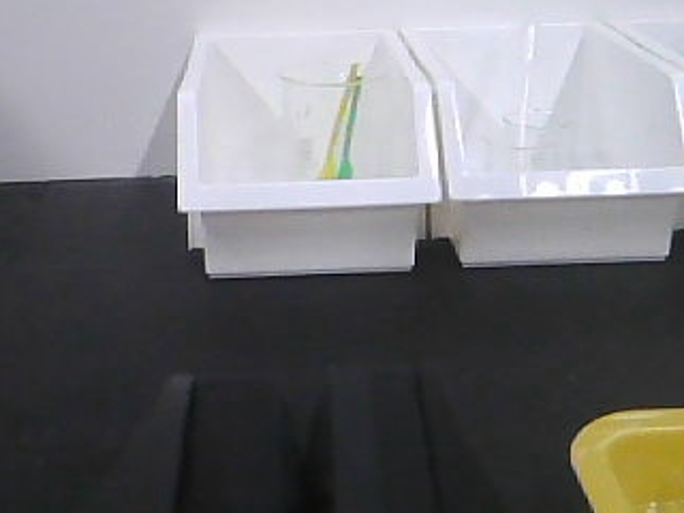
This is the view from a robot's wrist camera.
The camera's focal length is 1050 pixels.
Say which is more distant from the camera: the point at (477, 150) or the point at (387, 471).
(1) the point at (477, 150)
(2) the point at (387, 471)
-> (1) the point at (477, 150)
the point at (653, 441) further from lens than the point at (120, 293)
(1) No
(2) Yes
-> (1) No
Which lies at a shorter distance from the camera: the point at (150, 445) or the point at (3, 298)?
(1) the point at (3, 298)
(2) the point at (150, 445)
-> (2) the point at (150, 445)
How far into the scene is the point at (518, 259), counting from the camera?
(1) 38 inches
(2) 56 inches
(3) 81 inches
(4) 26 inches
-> (4) 26 inches
